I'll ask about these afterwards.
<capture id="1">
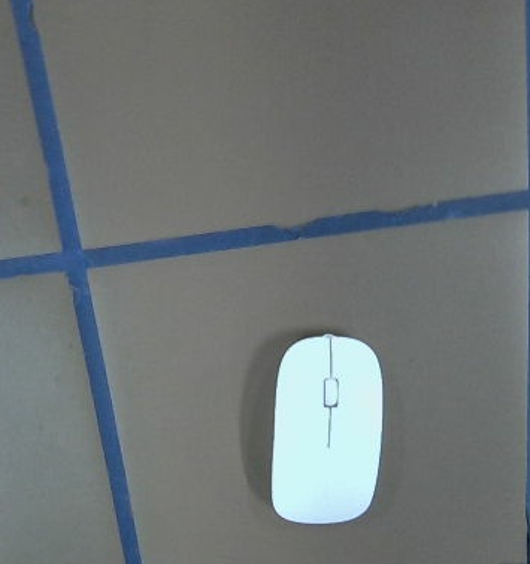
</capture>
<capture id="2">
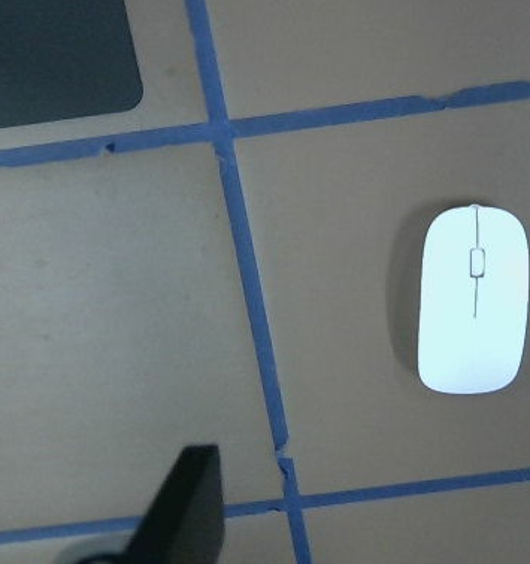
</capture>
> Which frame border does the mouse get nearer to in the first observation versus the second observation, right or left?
Left.
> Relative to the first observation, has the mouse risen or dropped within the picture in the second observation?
Risen.
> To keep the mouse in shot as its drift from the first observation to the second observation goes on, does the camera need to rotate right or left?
Right.
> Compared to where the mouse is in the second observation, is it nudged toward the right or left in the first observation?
Left.
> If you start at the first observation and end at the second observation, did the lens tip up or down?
Down.
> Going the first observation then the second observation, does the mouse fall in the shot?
No.
